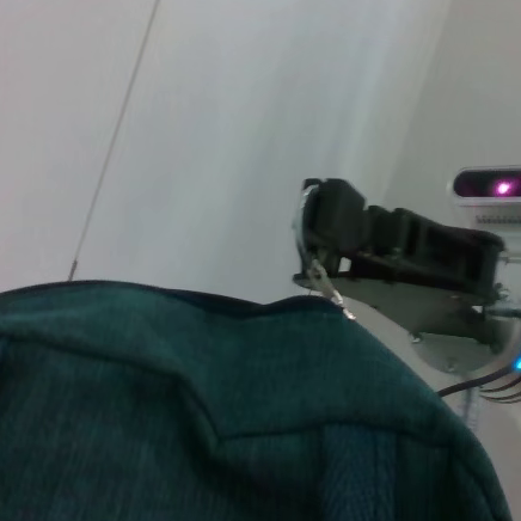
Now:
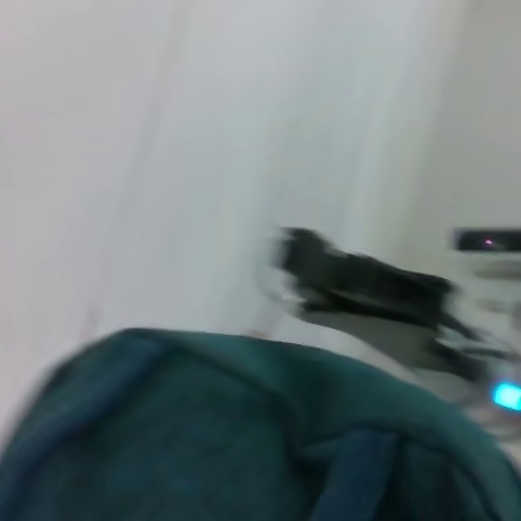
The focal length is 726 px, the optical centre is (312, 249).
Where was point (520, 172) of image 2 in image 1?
[515, 116]
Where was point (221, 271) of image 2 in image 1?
[211, 221]
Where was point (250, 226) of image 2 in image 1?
[240, 174]
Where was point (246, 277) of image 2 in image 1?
[237, 227]
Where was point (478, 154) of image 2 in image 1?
[472, 97]
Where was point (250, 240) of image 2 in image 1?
[240, 189]
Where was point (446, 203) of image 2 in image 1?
[439, 149]
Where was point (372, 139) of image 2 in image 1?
[363, 81]
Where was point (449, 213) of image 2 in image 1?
[442, 159]
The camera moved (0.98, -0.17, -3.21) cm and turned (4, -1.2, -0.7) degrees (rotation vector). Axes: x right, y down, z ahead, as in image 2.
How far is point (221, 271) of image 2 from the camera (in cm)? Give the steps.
Same point in image 1: (211, 221)
Lens distortion: small
With the camera's turn undone = (211, 221) rotated by (-4, 1.2, 0.7) degrees = (227, 271)
Shift in x = 227 - 221 = 6 px, too small to triangulate
Depth by eye ≈ 88.4 cm
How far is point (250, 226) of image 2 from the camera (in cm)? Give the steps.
Same point in image 1: (240, 174)
Lens distortion: small
With the camera's turn undone = (240, 174) rotated by (-4, 1.2, 0.7) degrees = (256, 224)
Shift in x = 256 - 250 = 6 px, too small to triangulate
Depth by eye ≈ 92.1 cm
